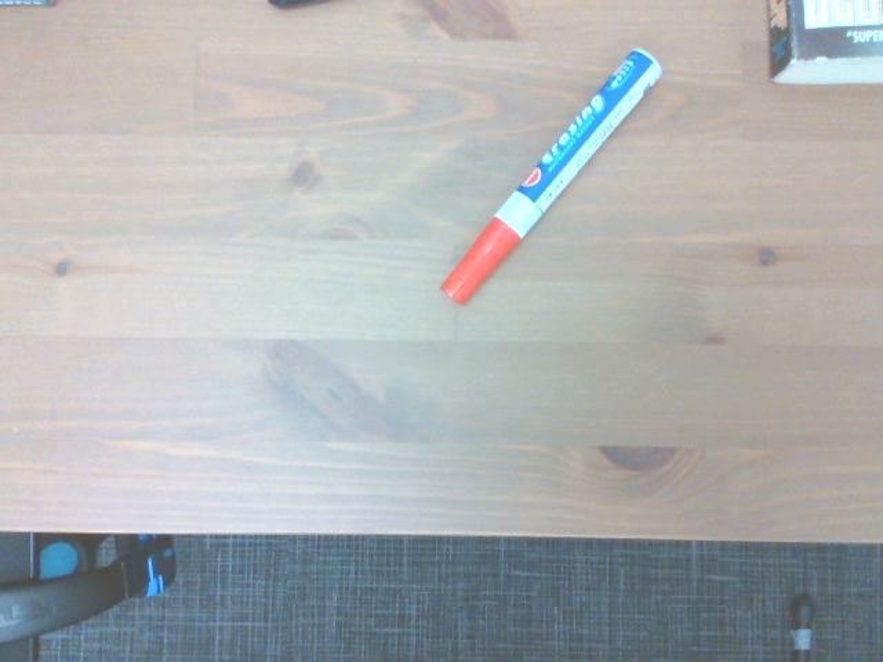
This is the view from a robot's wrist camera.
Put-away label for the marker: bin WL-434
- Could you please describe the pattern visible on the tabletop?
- The tabletop has a wood grain pattern with several darker knots.
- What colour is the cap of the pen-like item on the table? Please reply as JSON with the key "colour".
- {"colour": "red"}
- Need depth of the marker at pixel (553, 175) from the camera. Give it in centimeters.
- About 35.5 cm.
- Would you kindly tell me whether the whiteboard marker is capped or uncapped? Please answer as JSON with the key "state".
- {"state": "capped"}
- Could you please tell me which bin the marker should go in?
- Bin WL-434
